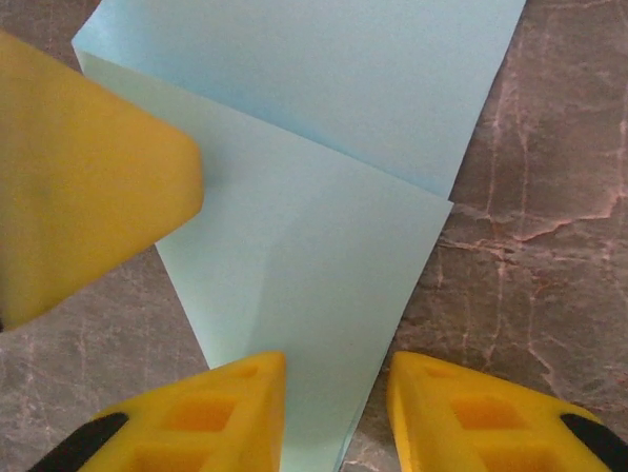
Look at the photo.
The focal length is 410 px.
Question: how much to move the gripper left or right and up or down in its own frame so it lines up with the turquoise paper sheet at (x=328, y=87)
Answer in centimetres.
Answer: 0.3cm to the left, 5.8cm up

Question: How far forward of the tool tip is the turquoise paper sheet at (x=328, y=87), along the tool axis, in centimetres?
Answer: 2.4cm

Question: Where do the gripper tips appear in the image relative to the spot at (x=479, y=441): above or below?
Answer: above

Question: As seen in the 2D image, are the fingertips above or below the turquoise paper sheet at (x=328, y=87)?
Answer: below

